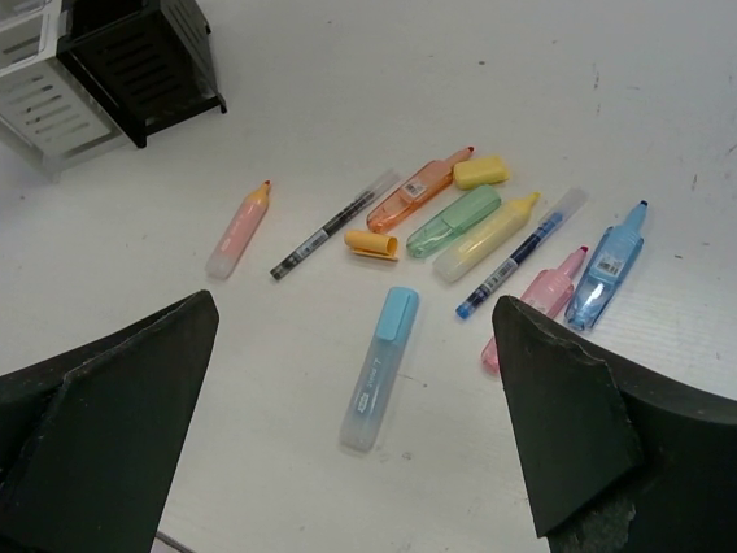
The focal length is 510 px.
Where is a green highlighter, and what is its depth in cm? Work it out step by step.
Pixel: (454, 221)
Edge pixels: (409, 252), (495, 192)
Size in pixels = √((495 - 409)² + (252 - 192)²) = 105 px
True size ≈ 8.5 cm
Depth = focal length × true size / size in pixels = 510 × 8.5 / 105 = 41.3 cm
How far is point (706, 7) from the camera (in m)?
0.475
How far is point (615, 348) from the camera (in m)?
0.336
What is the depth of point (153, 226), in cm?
50.1
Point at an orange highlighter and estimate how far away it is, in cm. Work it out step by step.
Pixel: (434, 177)
Edge pixels: (369, 228), (472, 147)
Size in pixels = √((472 - 369)² + (228 - 147)²) = 131 px
True size ≈ 11.7 cm
Depth = focal length × true size / size in pixels = 510 × 11.7 / 131 = 45.5 cm
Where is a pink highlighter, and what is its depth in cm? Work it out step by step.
Pixel: (252, 209)
Edge pixels: (214, 277), (268, 181)
Size in pixels = √((268 - 214)² + (277 - 181)²) = 110 px
True size ≈ 10.4 cm
Depth = focal length × true size / size in pixels = 510 × 10.4 / 110 = 48.2 cm
